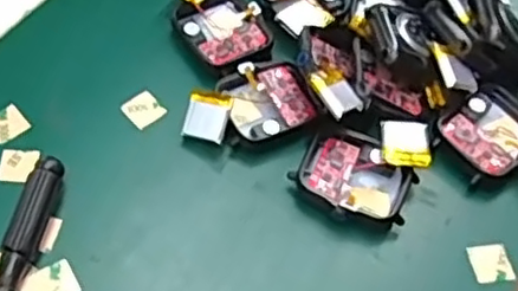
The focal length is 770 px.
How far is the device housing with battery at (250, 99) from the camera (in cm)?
33.5
